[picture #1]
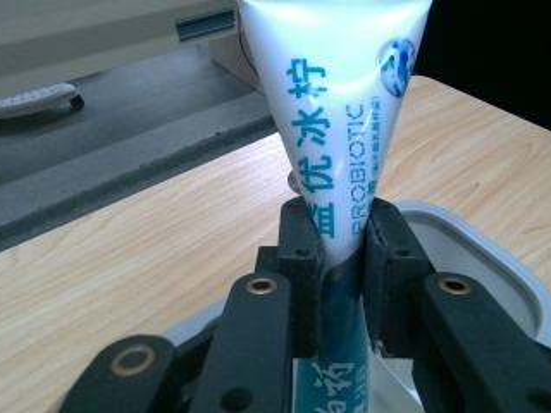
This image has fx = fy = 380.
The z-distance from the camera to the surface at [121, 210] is 326 millimeters.
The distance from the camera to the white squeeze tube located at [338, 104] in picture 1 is 74 millimeters.
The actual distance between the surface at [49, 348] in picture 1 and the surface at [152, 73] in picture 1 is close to 1870 millimeters.
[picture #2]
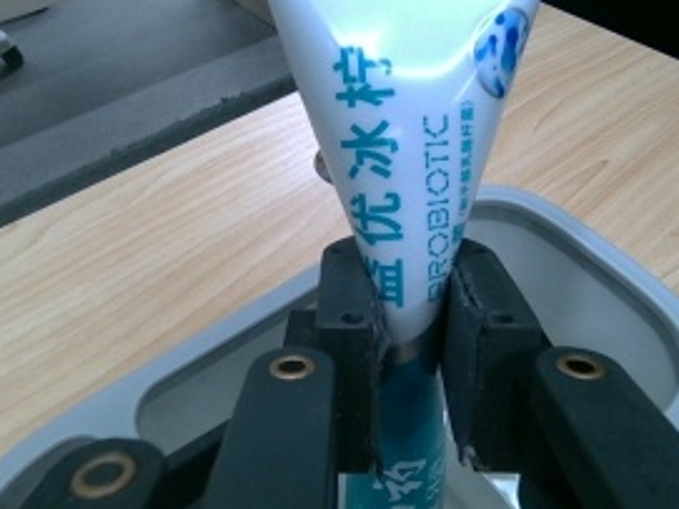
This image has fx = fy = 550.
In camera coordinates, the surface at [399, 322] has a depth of 91 millimeters.
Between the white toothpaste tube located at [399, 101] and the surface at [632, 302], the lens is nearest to the white toothpaste tube located at [399, 101].
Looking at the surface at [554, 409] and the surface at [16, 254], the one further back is the surface at [16, 254].
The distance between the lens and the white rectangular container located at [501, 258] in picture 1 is 136 millimeters.
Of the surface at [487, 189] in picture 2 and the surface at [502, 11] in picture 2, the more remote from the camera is the surface at [487, 189] in picture 2.
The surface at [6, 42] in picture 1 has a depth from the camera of 1015 millimeters.
